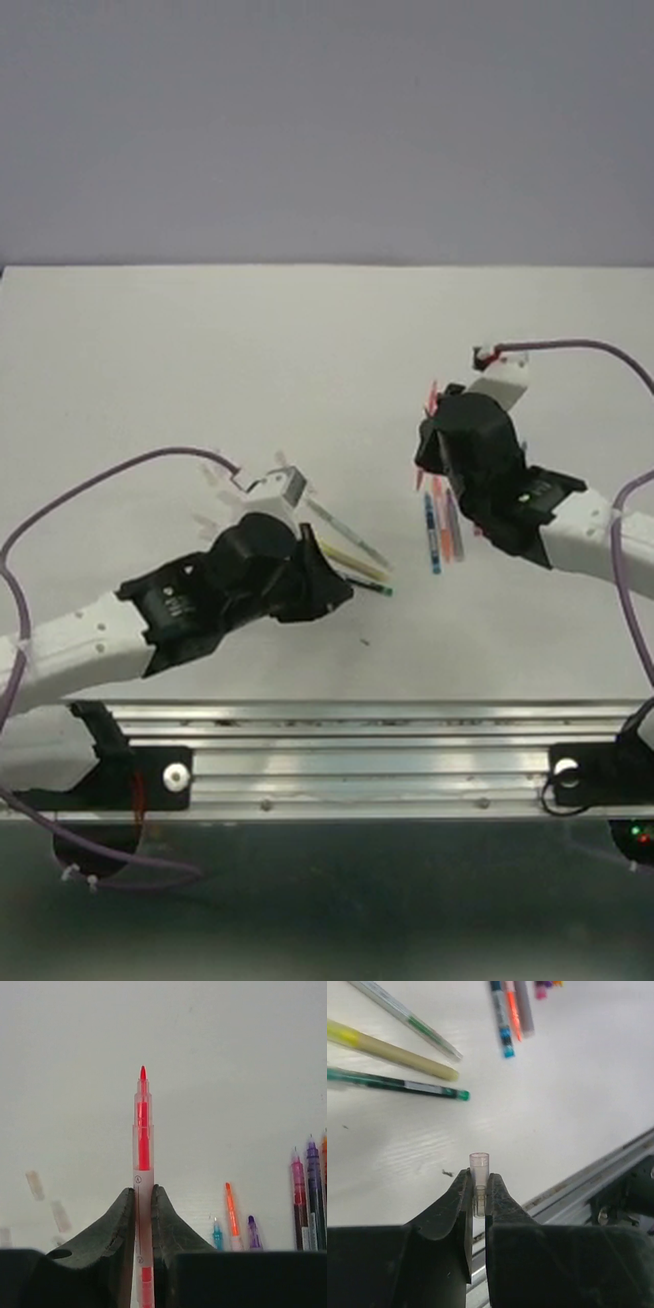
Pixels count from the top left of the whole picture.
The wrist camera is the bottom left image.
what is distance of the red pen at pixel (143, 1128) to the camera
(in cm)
13.8 cm

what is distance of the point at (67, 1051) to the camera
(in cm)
37.7 cm

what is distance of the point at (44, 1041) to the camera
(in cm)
39.3 cm

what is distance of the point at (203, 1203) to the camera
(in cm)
27.8 cm

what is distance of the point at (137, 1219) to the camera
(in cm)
11.5 cm

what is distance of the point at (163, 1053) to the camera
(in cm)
33.4 cm

